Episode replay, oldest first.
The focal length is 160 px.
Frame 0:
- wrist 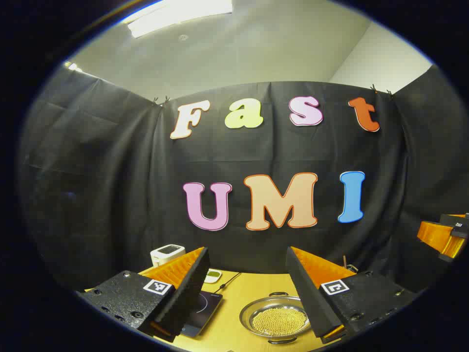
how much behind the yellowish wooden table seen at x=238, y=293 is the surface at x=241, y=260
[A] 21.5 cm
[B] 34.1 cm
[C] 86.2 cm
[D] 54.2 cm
A

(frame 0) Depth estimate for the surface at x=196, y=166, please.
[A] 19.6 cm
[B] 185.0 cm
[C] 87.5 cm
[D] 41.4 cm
C

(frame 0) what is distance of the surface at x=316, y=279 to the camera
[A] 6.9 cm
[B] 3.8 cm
A

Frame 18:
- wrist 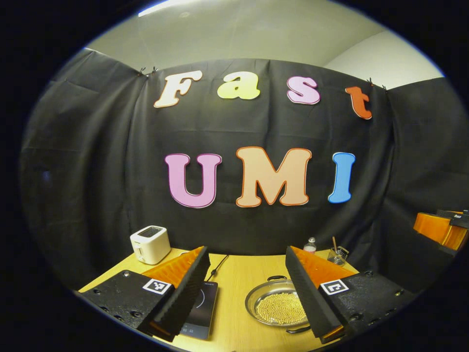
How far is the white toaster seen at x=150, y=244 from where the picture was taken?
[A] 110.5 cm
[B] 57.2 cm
B

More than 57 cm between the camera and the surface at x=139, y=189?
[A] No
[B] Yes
B

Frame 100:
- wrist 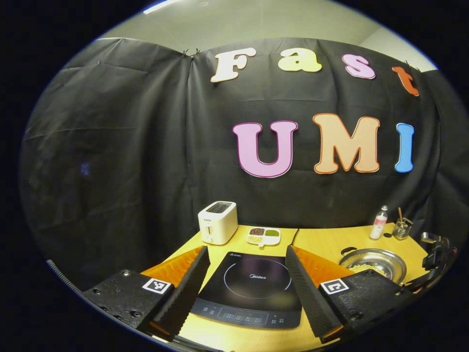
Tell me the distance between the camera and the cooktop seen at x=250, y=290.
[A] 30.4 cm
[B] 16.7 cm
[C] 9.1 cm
A

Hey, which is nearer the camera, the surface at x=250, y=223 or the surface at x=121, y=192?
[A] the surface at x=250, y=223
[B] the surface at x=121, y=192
B

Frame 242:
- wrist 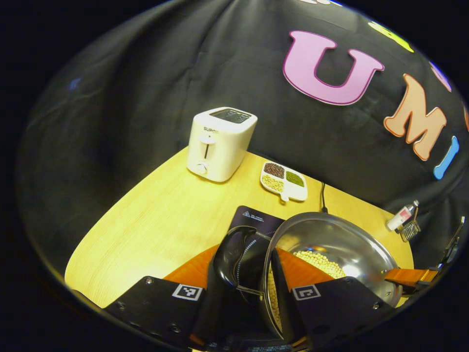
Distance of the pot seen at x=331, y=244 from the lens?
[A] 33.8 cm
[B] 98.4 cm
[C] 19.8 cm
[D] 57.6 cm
C

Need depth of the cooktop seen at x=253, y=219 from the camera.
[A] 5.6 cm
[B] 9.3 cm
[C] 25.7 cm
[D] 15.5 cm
C

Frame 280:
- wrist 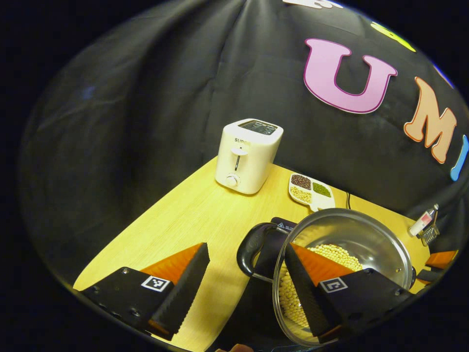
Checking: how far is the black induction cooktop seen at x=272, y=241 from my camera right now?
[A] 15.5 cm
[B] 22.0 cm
B

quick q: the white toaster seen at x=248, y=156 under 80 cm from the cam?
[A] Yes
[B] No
A

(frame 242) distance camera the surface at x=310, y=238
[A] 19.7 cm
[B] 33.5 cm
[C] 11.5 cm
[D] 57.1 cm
A

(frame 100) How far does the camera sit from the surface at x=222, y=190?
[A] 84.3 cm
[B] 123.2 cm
A

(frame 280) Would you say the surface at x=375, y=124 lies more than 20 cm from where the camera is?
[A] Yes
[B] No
A

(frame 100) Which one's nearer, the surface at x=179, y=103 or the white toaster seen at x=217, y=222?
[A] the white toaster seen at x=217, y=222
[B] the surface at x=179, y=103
A

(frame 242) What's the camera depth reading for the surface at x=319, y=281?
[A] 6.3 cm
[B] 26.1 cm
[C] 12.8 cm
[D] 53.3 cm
A

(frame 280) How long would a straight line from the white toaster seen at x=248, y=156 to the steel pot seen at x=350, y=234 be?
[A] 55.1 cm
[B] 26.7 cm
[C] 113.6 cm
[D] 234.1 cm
B

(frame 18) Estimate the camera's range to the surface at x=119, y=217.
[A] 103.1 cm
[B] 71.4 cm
B

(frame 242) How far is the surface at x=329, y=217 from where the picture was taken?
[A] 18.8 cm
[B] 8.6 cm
A

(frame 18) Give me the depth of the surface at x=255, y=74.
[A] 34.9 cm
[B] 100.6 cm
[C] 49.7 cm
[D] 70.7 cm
D

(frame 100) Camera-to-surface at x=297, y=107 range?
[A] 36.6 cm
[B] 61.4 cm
B

